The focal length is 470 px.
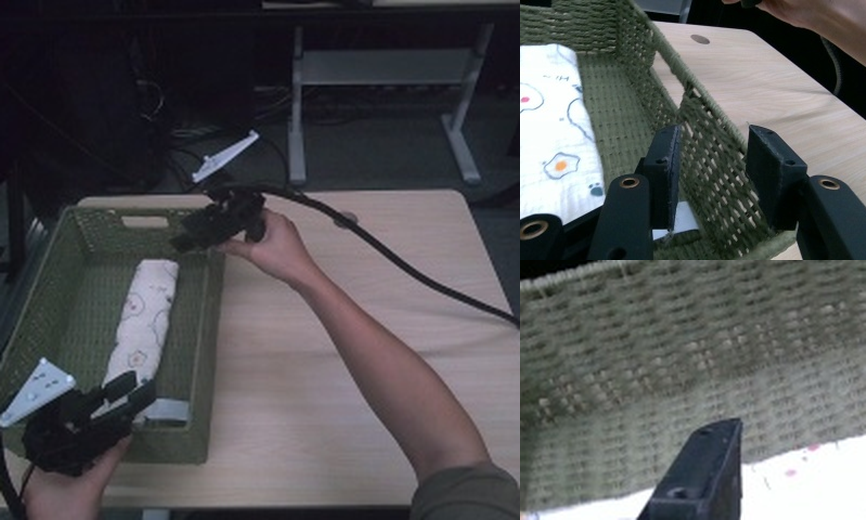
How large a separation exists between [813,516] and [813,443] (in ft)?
0.24

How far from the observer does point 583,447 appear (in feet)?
1.24

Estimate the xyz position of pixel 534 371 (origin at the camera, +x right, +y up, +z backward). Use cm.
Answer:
(-10.9, 1.2, -36.5)

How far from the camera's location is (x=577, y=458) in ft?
1.22

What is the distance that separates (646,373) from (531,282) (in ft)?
0.32

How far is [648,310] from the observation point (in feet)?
1.09

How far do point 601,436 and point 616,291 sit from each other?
115mm

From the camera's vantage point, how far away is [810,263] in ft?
1.02

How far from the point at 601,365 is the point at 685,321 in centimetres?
7.1

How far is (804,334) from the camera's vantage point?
353 millimetres

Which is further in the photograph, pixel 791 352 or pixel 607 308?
pixel 791 352

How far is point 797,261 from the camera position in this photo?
31.1cm

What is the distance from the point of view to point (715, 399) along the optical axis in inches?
14.44

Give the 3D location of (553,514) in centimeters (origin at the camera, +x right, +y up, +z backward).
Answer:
(-8.5, -7.8, -31.4)

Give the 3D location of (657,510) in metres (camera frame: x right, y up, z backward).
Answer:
(-0.005, -0.018, -0.072)

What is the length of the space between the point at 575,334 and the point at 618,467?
9.6 centimetres

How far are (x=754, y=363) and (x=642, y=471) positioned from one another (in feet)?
0.39

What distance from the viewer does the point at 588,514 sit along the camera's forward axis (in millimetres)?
311

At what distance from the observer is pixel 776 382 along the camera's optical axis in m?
0.36
